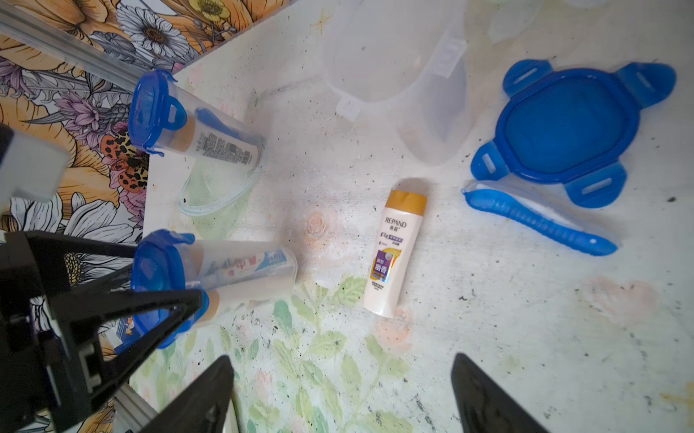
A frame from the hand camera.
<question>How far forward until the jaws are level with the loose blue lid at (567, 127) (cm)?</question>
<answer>14.7 cm.</answer>
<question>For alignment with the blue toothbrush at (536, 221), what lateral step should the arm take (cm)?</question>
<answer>15.8 cm right.</answer>
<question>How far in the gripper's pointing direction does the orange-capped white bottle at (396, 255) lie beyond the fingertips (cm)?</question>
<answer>14.1 cm.</answer>
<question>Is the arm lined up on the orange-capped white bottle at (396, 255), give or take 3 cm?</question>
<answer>Nope.</answer>
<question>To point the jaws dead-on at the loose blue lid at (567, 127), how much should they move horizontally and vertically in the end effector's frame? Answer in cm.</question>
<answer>18.1 cm right; 6.7 cm up.</answer>
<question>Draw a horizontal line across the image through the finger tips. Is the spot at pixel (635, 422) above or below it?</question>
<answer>Below.</answer>
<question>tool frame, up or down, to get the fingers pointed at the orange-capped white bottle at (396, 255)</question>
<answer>Down.</answer>
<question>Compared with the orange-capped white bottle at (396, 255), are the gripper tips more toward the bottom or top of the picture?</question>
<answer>Bottom.</answer>
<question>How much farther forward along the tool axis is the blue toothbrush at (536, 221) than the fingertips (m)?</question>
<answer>0.117 m.</answer>
